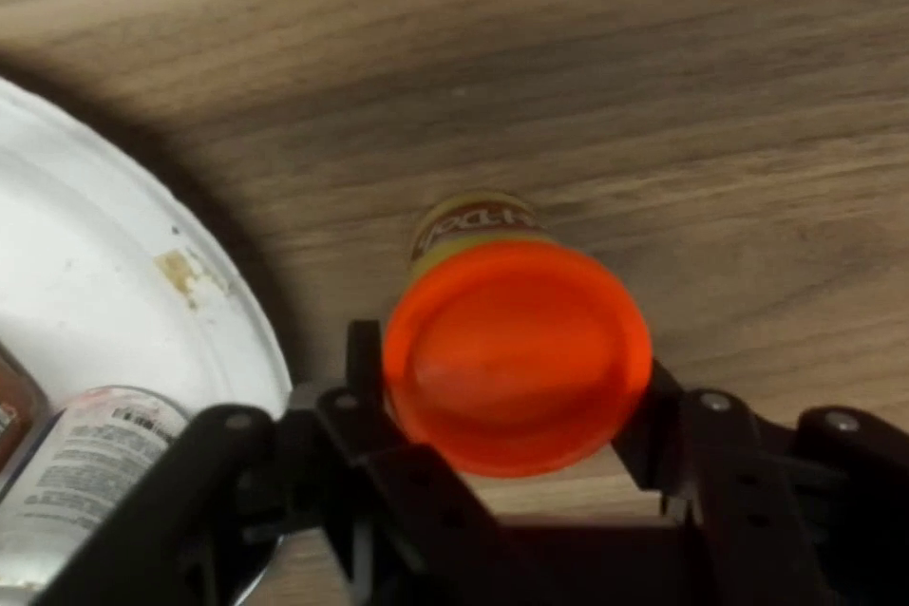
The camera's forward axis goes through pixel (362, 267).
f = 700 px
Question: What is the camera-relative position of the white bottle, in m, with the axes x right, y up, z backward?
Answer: -0.066, -0.044, -0.184

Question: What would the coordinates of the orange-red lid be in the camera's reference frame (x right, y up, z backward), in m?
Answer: 0.030, -0.014, -0.134

